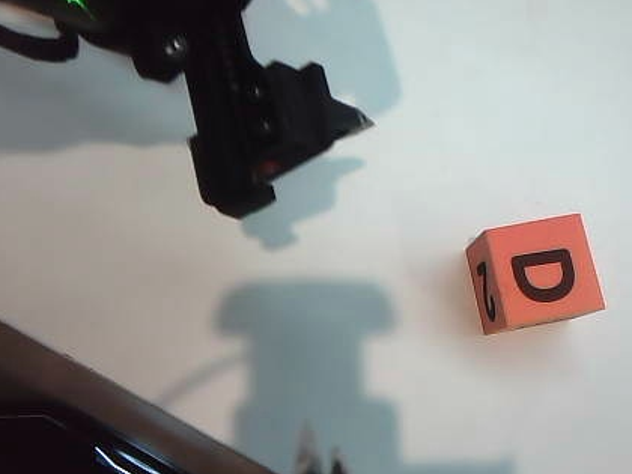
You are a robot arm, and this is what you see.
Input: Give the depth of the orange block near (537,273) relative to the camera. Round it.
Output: 33cm
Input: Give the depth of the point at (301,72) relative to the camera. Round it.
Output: 22cm
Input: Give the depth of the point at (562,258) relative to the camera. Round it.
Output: 34cm
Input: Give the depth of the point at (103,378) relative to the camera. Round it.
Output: 38cm
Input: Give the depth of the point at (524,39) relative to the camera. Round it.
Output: 42cm
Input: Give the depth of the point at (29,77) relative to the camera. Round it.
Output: 41cm
